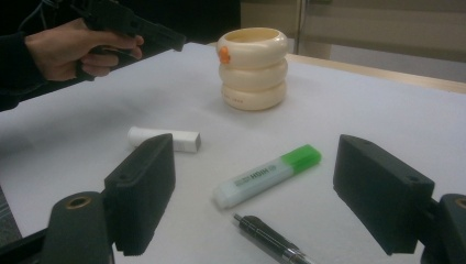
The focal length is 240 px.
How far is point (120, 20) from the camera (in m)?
0.288
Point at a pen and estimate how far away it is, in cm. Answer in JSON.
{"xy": [268, 240], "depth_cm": 18.6}
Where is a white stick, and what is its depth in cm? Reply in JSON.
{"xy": [186, 141], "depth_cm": 28.6}
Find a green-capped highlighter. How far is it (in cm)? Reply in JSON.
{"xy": [266, 175], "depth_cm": 23.4}
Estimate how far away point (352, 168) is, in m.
0.086
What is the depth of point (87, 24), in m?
0.295
